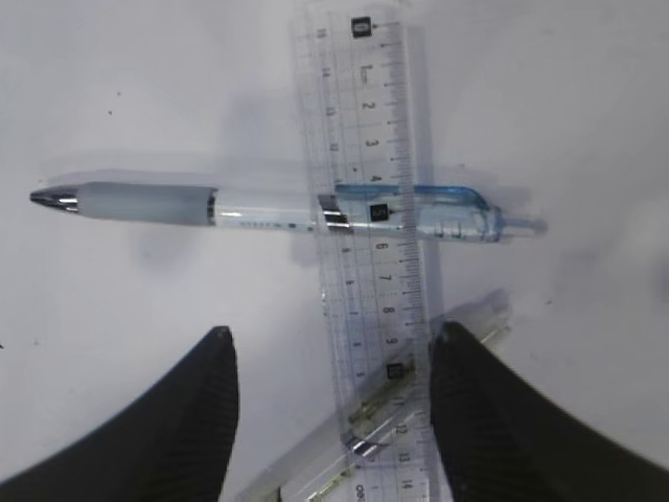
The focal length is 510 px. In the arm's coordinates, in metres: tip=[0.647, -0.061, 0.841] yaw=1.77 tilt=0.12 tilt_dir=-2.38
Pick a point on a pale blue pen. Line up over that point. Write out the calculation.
Pale blue pen: pixel (452, 213)
Going straight down, the gripper lands at: (337, 269)
Gap right in the picture ≈ 0.034 m
Gap up in the picture ≈ 0.021 m
Picture right, in the arm's axes = (cos(yaw), sin(yaw)) = (cos(1.77), sin(1.77)) = (-0.198, 0.980)
Picture up, in the arm's axes = (-sin(yaw), cos(yaw)) = (-0.980, -0.198)
Move = gap right × picture right + gap up × picture up = 0.034 × (-0.198, 0.980) + 0.021 × (-0.980, -0.198) = (-0.027, 0.029) m
Goal = tip + move = (0.647, -0.061) + (-0.027, 0.029) = (0.620, -0.032) m
Length of the move = √((-0.027)² + 0.029²) = 0.040 m
Already lined up (within 0.02 m)? 0.040 ≥ 0.02, so no
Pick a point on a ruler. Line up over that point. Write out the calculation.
Ruler: pixel (351, 73)
Going straight down, the gripper lands at: (337, 269)
Gap right in the picture ≈ 0.004 m
Gap up in the picture ≈ 0.059 m
Picture right, in the arm's axes = (cos(yaw), sin(yaw)) = (cos(1.77), sin(1.77)) = (-0.198, 0.980)
Picture up, in the arm's axes = (-sin(yaw), cos(yaw)) = (-0.980, -0.198)
Move = gap right × picture right + gap up × picture up = 0.004 × (-0.198, 0.980) + 0.059 × (-0.980, -0.198) = (-0.059, -0.008) m
Goal = tip + move = (0.647, -0.061) + (-0.059, -0.008) = (0.588, -0.069) m
Length of the move = √((-0.059)² + (-0.008)²) = 0.060 m
Already lined up (within 0.02 m)? 0.060 ≥ 0.02, so no
